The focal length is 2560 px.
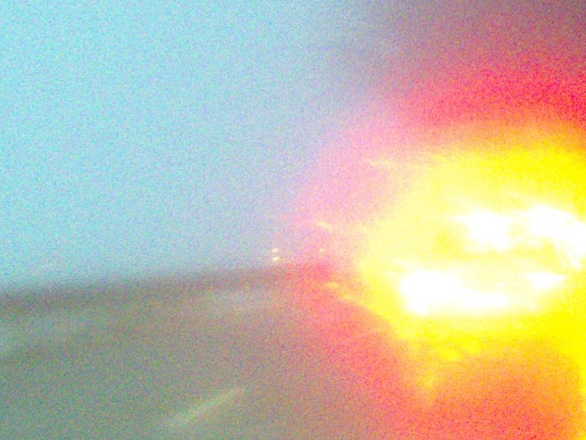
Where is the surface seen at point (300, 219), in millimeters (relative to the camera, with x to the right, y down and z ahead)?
(151, -3, 49521)

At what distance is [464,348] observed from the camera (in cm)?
2782

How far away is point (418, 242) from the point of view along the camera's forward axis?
2801 centimetres

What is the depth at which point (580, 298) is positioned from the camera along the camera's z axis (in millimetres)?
27777

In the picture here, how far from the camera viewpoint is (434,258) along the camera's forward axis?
2795cm

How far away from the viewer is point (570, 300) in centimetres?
2774

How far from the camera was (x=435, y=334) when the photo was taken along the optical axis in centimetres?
2777

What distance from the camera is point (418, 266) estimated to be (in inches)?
1101

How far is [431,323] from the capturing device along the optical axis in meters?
27.9

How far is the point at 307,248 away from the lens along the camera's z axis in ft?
163
